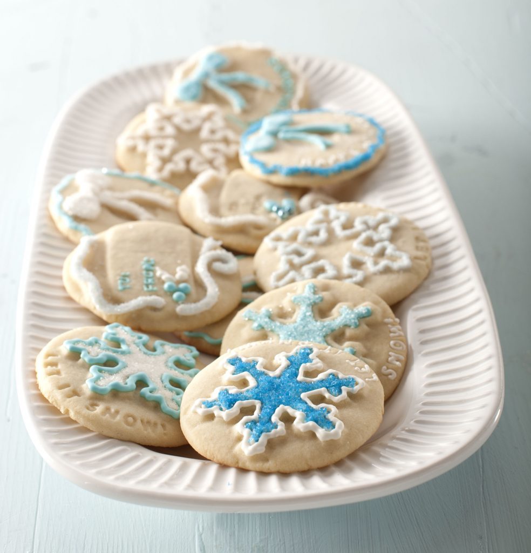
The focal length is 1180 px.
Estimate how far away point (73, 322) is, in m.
0.496
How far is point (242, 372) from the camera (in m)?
0.447
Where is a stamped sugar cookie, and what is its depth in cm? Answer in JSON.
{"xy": [281, 406], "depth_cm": 43.5}
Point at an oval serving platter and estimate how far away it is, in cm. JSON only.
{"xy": [427, 318], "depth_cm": 49.8}
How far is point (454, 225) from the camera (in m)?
0.536
